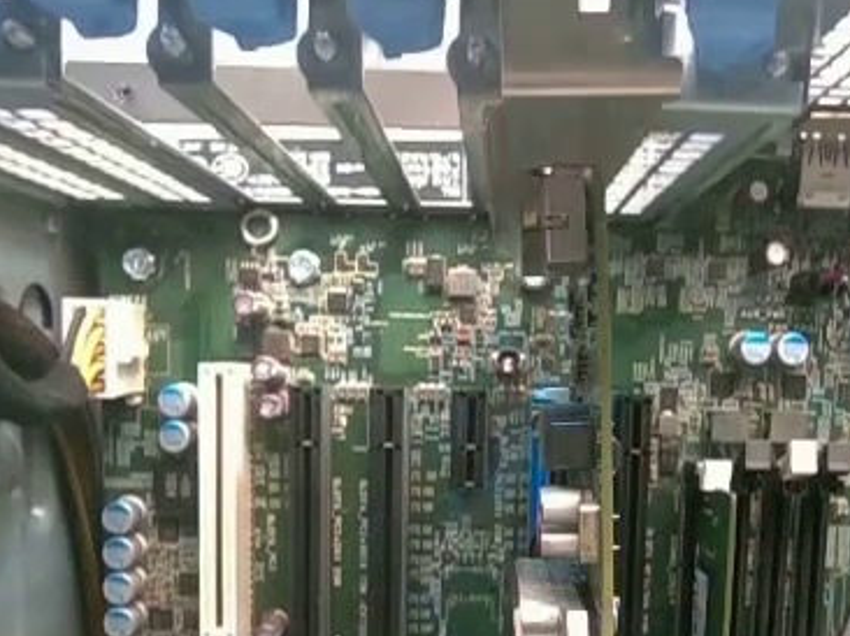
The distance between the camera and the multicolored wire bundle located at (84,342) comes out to 20.6 cm.
